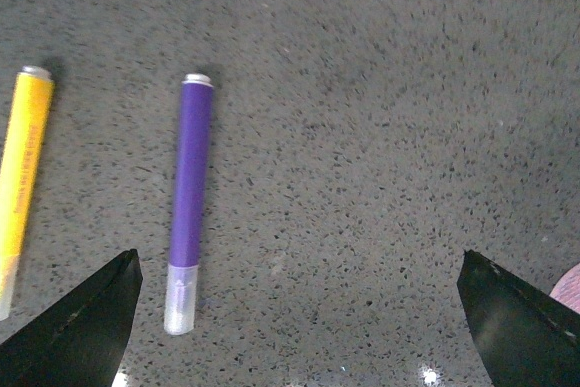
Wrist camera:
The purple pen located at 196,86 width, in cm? 1.4 centimetres
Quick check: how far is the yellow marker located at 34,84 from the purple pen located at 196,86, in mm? 82 millimetres
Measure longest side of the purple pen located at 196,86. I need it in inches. 5.3 inches
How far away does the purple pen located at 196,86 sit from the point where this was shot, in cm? 20.3 centimetres
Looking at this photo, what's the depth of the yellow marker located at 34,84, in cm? 20.0 centimetres
